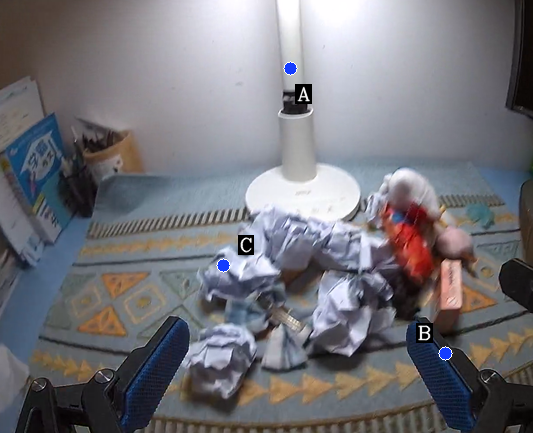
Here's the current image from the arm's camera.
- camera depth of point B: 7 cm
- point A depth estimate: 29 cm
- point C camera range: 24 cm
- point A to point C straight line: 23 cm
